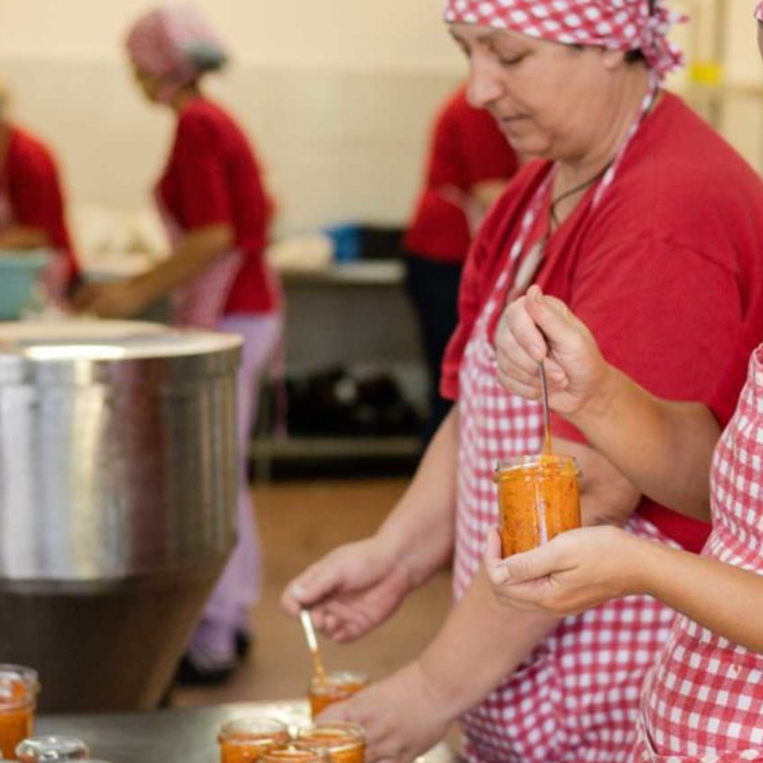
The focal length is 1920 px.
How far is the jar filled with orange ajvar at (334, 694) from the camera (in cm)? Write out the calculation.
Opposite edges: (309, 710), (366, 679)
Real span ≈ 7.1 cm
Span in the image = sqrt((366 - 309)^2 + (710 - 679)^2) = 65 px
Distance from the camera = focal length * real span / span in the image = 1920 * 7.1 / 65 = 209.7 cm
